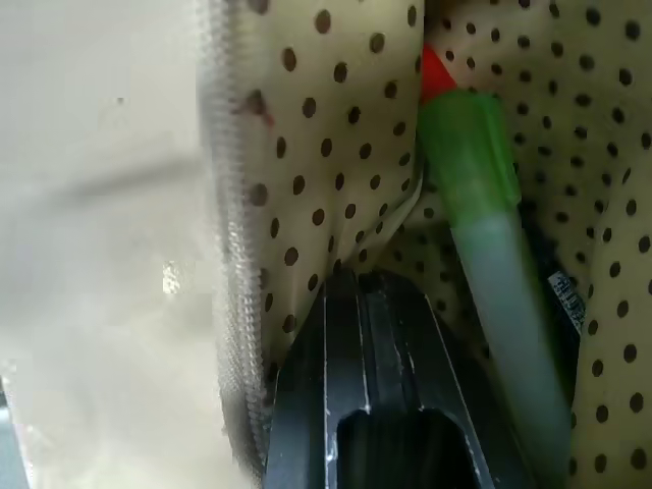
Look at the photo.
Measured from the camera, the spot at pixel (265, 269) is 0.07 meters away.
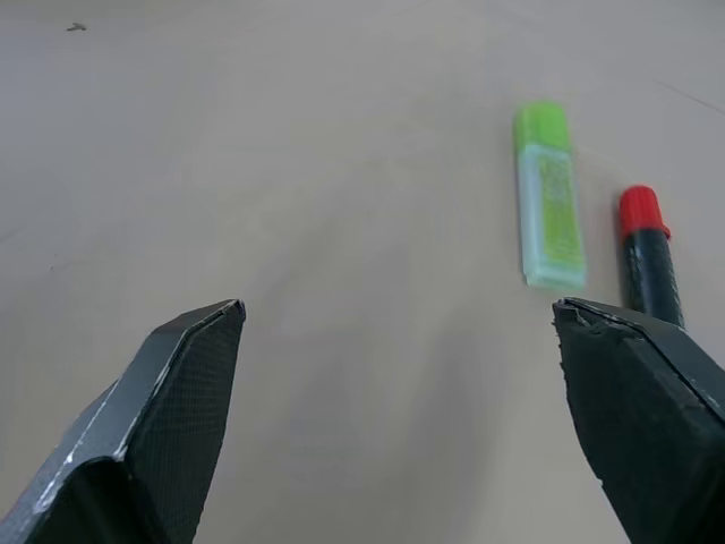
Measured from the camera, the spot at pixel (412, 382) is 0.15 meters away.
